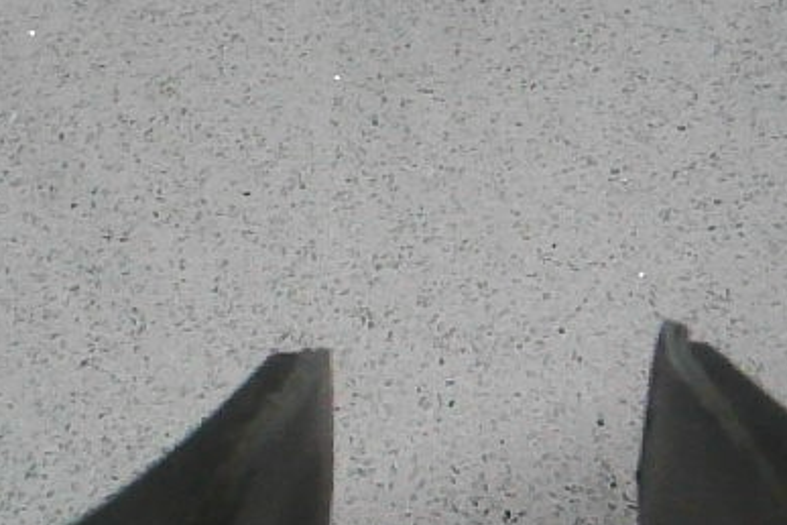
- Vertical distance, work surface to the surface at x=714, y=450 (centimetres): 21.3
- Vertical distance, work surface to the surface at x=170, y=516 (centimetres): 23.1
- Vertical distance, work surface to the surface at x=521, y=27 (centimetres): 0.0
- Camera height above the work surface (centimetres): 31.1
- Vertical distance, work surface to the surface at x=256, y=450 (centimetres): 22.1
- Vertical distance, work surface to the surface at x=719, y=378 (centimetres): 20.8
